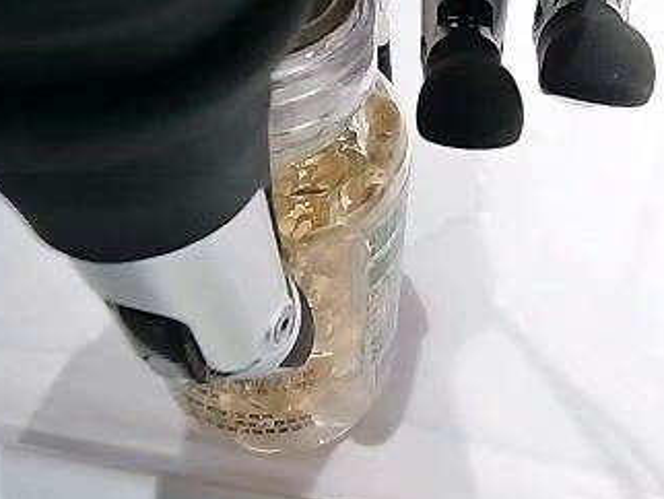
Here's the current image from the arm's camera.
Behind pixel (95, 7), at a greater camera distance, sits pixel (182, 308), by 2.8 centimeters.
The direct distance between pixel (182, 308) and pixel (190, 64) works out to 3.0 centimeters.
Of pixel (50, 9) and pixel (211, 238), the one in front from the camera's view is pixel (50, 9).
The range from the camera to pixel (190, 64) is 5.5 centimeters.
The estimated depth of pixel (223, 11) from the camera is 5.4 centimeters.
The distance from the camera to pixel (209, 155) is 6.2 centimeters.
